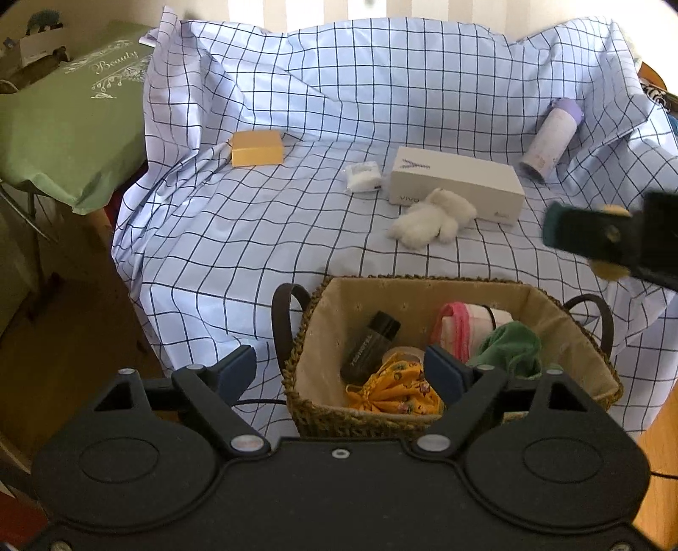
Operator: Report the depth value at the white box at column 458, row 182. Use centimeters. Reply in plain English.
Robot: In this image, the depth of the white box at column 458, row 182 is roughly 35.1 centimeters.
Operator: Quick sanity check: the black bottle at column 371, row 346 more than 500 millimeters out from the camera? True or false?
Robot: false
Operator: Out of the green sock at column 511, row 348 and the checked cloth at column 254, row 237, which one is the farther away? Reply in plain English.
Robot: Of the green sock at column 511, row 348 and the checked cloth at column 254, row 237, the one sitting further away is the checked cloth.
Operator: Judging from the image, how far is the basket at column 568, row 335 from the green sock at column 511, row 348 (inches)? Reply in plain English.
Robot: The green sock at column 511, row 348 lies at a distance from the basket at column 568, row 335 of about 3.0 inches.
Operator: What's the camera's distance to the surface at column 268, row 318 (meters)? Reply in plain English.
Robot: The surface at column 268, row 318 lies at roughly 0.299 meters from the camera.
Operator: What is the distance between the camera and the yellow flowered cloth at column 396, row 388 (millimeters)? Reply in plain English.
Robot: Relative to the camera, the yellow flowered cloth at column 396, row 388 sits at a depth of 214 millimeters.
